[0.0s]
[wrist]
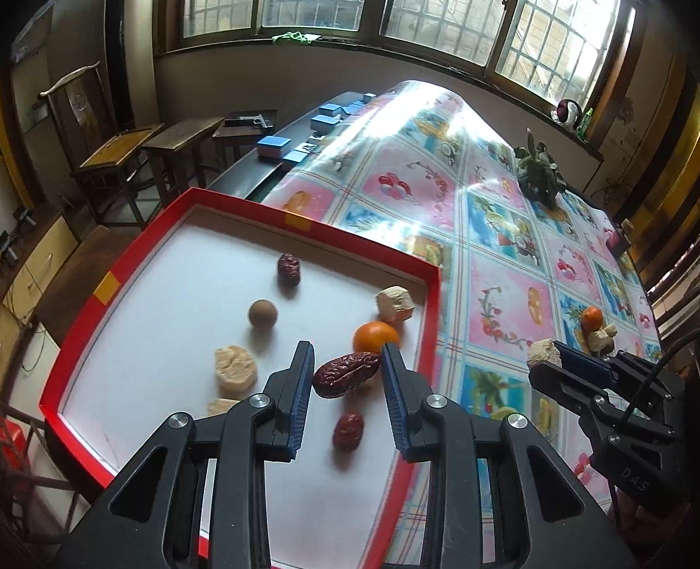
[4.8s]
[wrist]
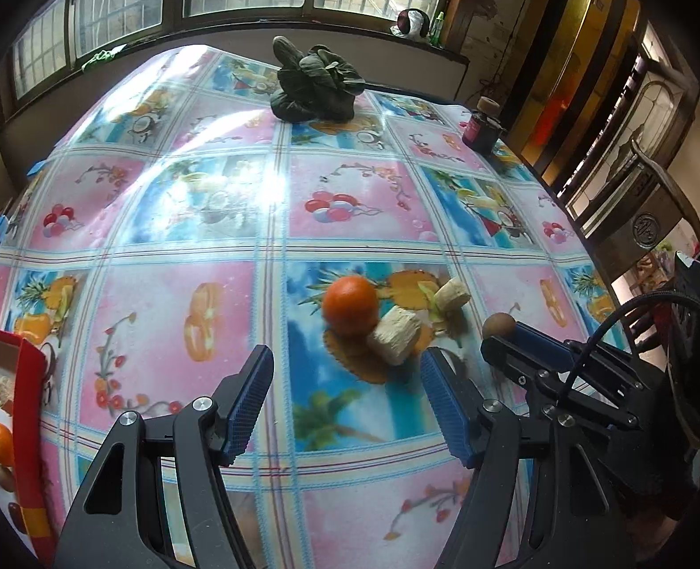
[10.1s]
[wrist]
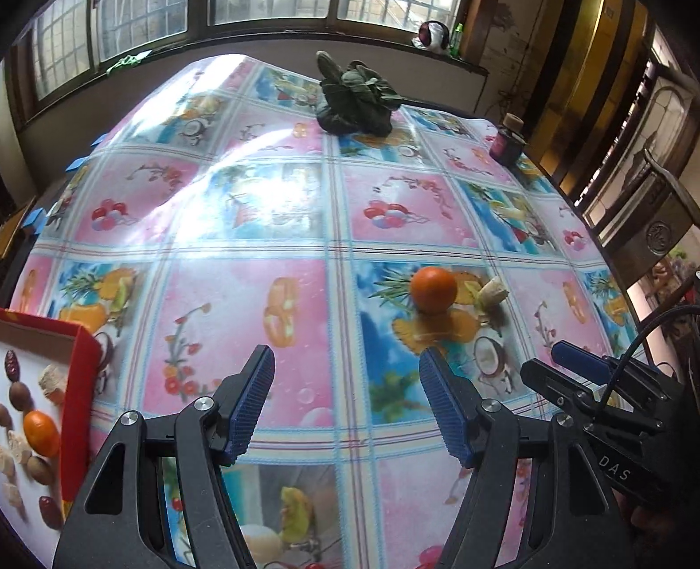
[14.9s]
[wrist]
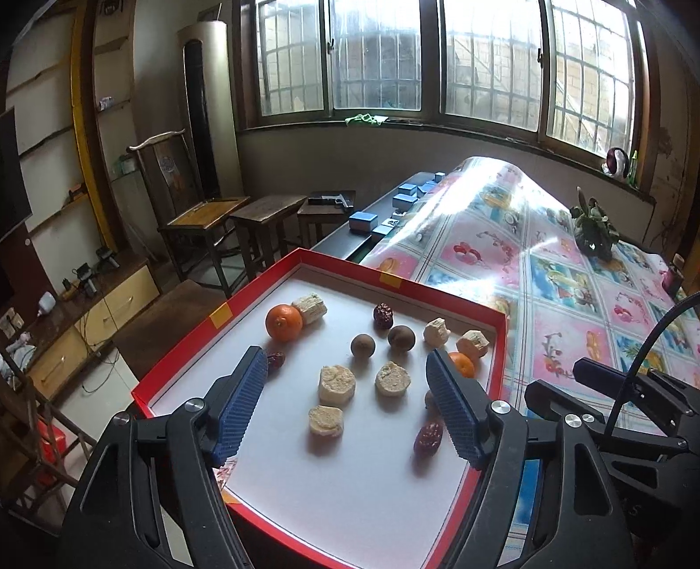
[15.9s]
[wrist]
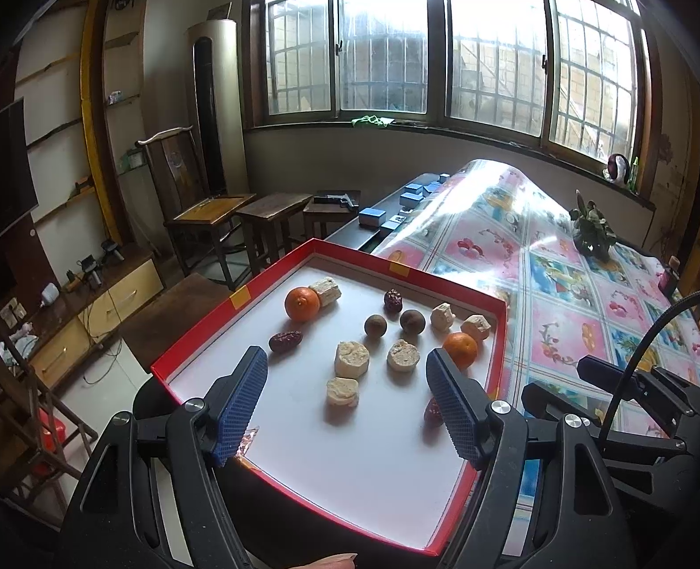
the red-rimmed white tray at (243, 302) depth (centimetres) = 28
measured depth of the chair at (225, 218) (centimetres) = 126
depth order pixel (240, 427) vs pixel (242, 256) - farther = pixel (242, 256)
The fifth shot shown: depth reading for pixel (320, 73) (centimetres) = 147
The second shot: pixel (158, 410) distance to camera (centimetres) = 12
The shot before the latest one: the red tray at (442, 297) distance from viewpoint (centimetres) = 28
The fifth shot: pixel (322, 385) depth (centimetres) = 22
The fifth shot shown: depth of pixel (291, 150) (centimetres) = 162
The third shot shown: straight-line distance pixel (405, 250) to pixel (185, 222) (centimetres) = 20
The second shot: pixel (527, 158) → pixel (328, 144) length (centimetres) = 130
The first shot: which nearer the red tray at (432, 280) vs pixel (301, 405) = pixel (301, 405)
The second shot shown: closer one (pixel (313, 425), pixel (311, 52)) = pixel (313, 425)
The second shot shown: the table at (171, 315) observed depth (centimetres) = 15
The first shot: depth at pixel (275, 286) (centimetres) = 22
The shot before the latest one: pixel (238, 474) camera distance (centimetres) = 15
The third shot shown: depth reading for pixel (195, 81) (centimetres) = 30
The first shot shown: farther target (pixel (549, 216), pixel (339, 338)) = pixel (549, 216)
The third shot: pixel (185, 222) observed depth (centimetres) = 22
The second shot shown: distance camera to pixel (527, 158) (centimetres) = 106
